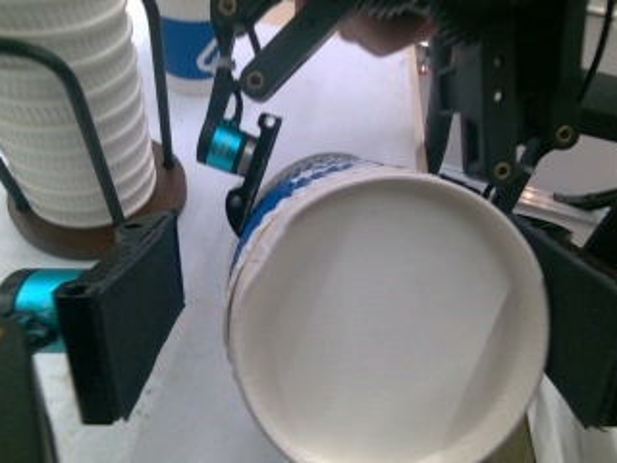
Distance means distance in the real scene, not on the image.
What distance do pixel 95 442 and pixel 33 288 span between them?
146 millimetres

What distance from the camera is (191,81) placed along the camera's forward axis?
347 millimetres

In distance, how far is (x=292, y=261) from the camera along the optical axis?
0.253ft

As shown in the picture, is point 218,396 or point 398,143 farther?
point 398,143

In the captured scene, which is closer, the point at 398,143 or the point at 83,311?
the point at 83,311

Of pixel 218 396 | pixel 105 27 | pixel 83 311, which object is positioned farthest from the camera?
pixel 218 396

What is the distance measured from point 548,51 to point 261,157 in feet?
0.31

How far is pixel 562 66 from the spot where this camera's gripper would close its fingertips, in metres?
0.09

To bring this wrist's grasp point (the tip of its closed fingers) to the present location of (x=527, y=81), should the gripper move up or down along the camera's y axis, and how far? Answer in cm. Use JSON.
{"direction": "up", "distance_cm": 5.5}

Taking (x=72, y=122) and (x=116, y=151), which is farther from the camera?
(x=116, y=151)

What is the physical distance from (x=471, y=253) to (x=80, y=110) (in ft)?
0.56

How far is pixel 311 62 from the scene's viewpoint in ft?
1.41

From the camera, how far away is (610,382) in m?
0.07

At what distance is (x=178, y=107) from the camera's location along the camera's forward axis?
34.9 centimetres

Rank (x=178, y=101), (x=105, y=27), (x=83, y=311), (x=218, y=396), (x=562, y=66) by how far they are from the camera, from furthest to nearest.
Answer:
1. (x=178, y=101)
2. (x=218, y=396)
3. (x=105, y=27)
4. (x=562, y=66)
5. (x=83, y=311)

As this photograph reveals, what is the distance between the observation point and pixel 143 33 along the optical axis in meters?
0.42

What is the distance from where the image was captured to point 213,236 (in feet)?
0.88

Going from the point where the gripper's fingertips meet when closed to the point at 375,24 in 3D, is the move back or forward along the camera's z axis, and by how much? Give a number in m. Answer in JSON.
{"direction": "forward", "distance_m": 0.056}

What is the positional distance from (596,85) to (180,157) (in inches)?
13.56

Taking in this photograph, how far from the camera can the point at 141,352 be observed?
81mm

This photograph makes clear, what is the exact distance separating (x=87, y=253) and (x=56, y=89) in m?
0.10

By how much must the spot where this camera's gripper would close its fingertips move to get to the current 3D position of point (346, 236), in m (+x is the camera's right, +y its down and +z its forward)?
(-0.001, -0.005, -0.035)

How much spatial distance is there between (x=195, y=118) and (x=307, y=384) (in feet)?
1.00

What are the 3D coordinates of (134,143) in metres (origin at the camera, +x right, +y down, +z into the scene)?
(-0.096, -0.048, 0.226)

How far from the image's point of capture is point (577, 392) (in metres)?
0.08

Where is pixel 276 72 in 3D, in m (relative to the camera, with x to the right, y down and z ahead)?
(-0.010, -0.048, 0.124)

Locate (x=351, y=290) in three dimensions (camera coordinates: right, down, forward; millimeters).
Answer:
(8, 11, 80)
